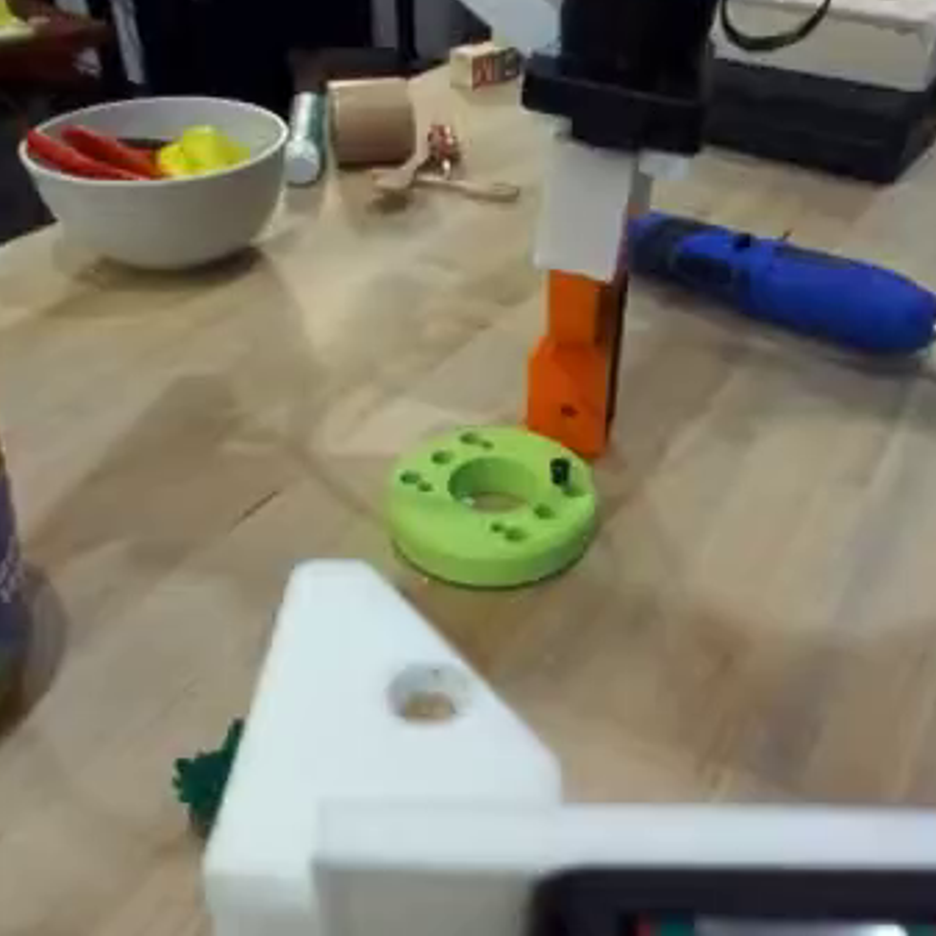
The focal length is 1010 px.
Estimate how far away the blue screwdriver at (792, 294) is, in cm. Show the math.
Physical span ≈ 4.4 cm
Opposite edges: (782, 327), (807, 250)
Span in the image = √((807 − 782)² + (327 − 250)²) = 81 px
Depth = focal length × physical span / span in the image = 1010 × 4.4 / 81 = 54.9 cm
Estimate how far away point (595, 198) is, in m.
0.385
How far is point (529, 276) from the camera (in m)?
0.628
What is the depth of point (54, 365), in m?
0.527
